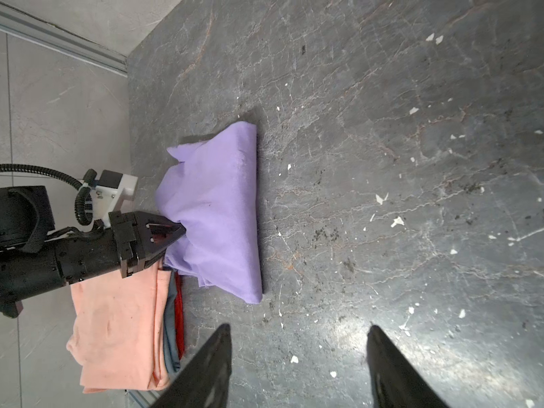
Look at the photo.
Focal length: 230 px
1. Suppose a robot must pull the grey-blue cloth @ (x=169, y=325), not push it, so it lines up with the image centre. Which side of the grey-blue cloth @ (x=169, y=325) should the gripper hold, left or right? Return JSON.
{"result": "right"}
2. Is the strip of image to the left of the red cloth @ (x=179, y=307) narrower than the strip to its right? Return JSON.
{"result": "yes"}
